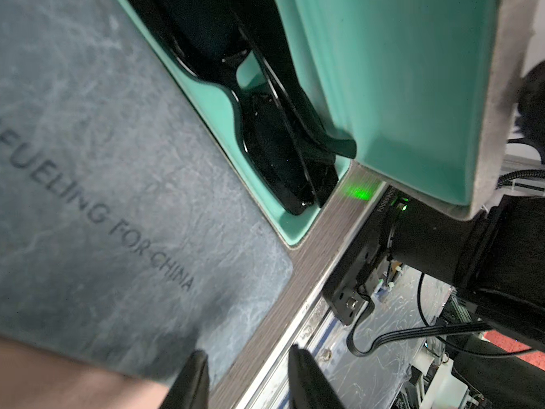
**Along the viewing direction, how far away is the blue-grey case @ (36,166)? Reply in plain English.**
The camera is separated from the blue-grey case @ (36,166) by 5cm.

**checking depth order, pixel (216,142) or pixel (375,87) nearer the camera? Reply in plain English.**
Looking at pixel (216,142) and pixel (375,87), the camera sits closer to pixel (216,142).

**is pixel (6,362) more distant from the lens than pixel (293,140)
Yes or no?**
no

**How far is pixel (502,311) from me, looking through this camera? Reply in plain English.**
The camera sees pixel (502,311) at a depth of 19cm.

